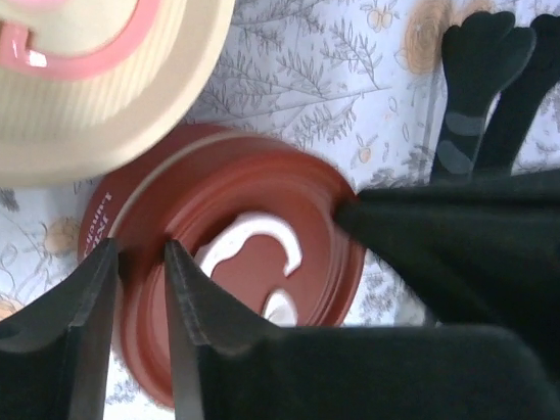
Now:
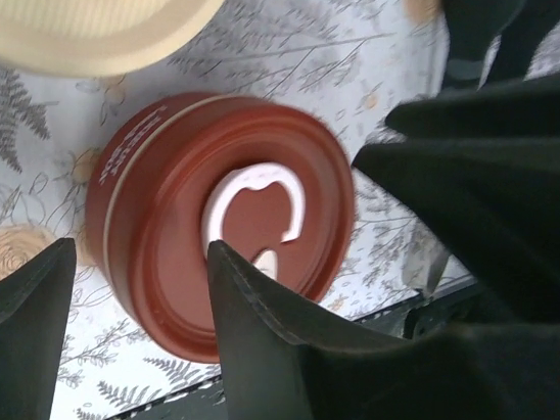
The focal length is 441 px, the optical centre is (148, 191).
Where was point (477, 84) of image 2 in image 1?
[476, 140]
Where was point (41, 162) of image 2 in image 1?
[10, 235]
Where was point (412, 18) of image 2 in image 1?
[410, 70]
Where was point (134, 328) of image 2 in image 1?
[110, 392]
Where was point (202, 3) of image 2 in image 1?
[174, 101]
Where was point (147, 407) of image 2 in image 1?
out of view
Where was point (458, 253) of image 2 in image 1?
moved
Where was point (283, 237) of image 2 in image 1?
hidden
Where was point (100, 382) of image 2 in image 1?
out of view
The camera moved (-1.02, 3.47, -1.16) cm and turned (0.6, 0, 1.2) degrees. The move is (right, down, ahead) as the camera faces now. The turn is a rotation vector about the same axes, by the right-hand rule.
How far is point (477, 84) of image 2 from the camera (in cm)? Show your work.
In image 1: (476, 140)
Lens distortion: small
Without the rotation = (476, 140) rotated by (-0.6, 0, -1.2) degrees = (475, 138)
Shift in y = 138 − 84 = 54 px
Pixels from centre = 138 − 191 = -53 px
Depth = (focal length × move down − pixels from centre × move ahead) ÷ shift = (441 × 3.47 − (-53) × (-1.16)) ÷ 54 = (1530.27 − 61.48) ÷ 54 = 1468.79 ÷ 54 = 27.2 cm
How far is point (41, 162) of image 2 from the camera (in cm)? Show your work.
In image 1: (10, 235)
Lens distortion: small
Without the rotation = (10, 235) rotated by (-0.6, 0, -1.2) degrees = (11, 243)
Shift in y = 243 − 162 = 81 px
Pixels from centre = 243 − 191 = 52 px
Depth = (focal length × move down − pixels from centre × move ahead) ÷ shift = (441 × 3.47 − 52 × (-1.16)) ÷ 81 = (1530.27 − (-60.32)) ÷ 81 = 1590.59 ÷ 81 = 19.6 cm
